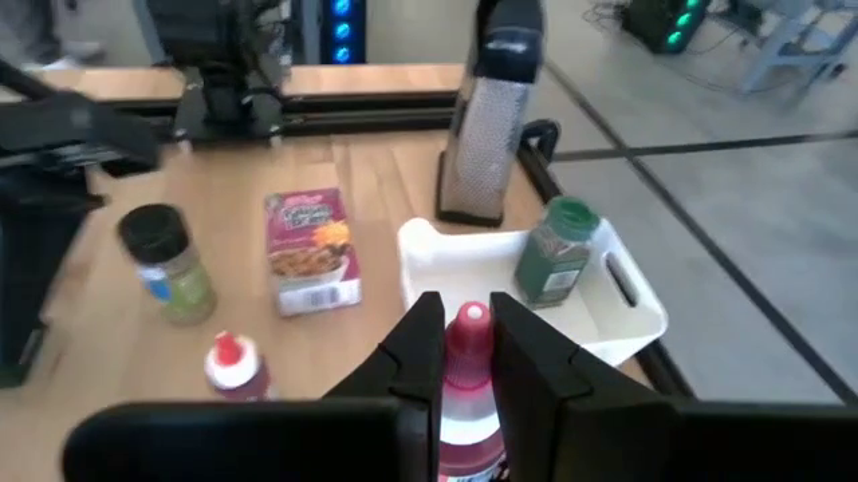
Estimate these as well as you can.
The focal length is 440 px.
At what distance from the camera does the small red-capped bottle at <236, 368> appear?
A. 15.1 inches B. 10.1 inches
B
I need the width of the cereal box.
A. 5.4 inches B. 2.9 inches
B
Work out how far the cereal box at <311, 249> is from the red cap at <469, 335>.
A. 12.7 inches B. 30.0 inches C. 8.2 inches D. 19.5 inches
A
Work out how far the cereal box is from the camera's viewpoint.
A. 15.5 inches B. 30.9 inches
A
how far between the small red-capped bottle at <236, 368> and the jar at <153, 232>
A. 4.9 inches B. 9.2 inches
A
